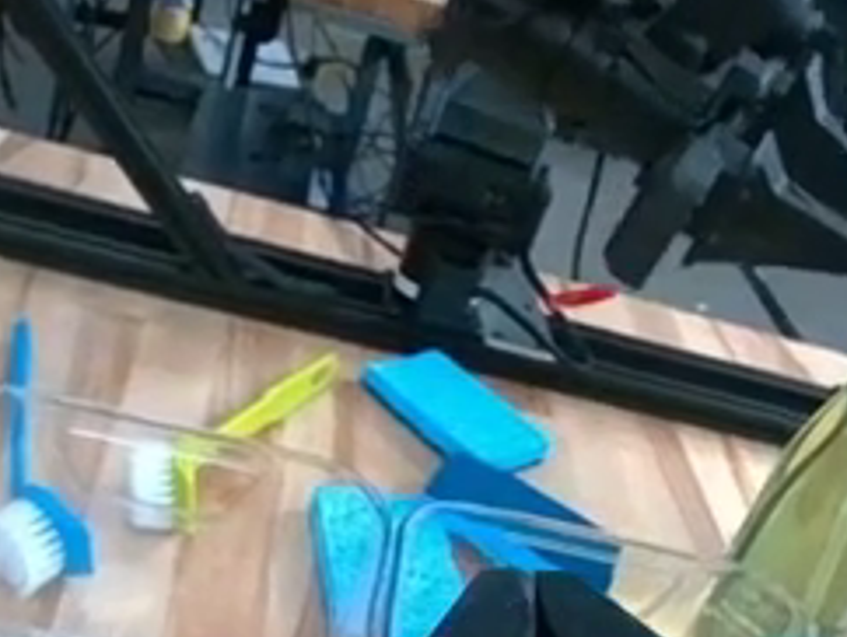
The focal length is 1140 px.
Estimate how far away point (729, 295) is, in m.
3.52
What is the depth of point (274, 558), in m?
0.54
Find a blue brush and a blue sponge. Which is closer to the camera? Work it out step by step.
Blue brush: pixel (36, 530), depth ≈ 46.0 cm
Blue sponge: pixel (470, 425), depth ≈ 66.6 cm
Depths: 46.0 < 66.6
Answer: blue brush
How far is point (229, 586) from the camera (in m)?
0.51
